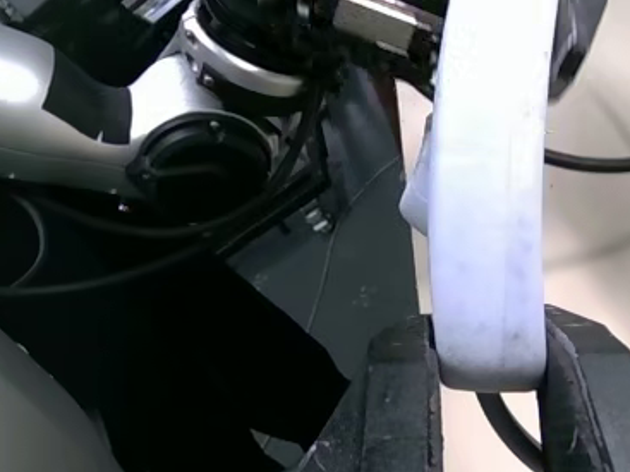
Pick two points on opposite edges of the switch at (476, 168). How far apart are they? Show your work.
True size ≈ 1.4 cm
Endpoints: (427, 166), (542, 171)
Size in the image = √((542 − 427)² + (171 − 166)²) = 115 px
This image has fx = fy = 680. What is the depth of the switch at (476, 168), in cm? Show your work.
Depth = focal length × true size ÷ size in the image = 680 × 1.4 ÷ 115 = 8.3 cm
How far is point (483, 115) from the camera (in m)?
0.084
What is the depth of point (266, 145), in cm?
32.8
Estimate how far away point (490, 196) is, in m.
0.083
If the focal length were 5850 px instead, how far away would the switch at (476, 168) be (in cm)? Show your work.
Depth = focal length × true size ÷ size in the image = 5850 × 1.4 ÷ 115 = 71.2 cm
